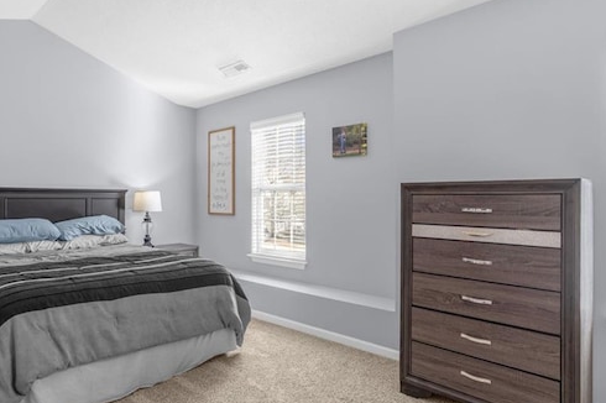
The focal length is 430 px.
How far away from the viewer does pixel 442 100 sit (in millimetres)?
2980

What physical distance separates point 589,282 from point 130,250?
128 inches

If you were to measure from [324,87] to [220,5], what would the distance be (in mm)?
1216

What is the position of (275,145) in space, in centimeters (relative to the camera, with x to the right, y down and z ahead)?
(-30, -59, 448)

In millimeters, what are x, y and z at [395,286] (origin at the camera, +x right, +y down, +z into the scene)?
(720, 669, 3423)

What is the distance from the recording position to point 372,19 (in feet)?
10.0

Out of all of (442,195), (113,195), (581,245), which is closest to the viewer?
(581,245)

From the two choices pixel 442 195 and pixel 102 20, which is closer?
pixel 442 195

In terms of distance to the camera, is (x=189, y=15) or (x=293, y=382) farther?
(x=189, y=15)

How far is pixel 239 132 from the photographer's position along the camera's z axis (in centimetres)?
484

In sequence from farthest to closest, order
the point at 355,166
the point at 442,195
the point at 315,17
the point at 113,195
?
the point at 113,195
the point at 355,166
the point at 315,17
the point at 442,195

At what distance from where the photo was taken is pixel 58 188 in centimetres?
414

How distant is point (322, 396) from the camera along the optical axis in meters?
2.54

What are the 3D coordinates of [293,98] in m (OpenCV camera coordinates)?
(-0.10, -1.02, 4.25)

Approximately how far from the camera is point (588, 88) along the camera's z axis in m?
2.40

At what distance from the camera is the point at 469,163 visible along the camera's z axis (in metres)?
2.85

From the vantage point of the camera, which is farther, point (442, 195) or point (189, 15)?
point (189, 15)

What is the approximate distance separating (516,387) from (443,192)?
1.04 metres

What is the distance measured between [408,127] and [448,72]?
442 mm

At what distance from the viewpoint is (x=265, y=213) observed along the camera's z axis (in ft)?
15.2

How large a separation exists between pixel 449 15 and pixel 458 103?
1.96ft

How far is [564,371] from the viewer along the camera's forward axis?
202cm

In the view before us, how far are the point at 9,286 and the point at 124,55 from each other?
108 inches
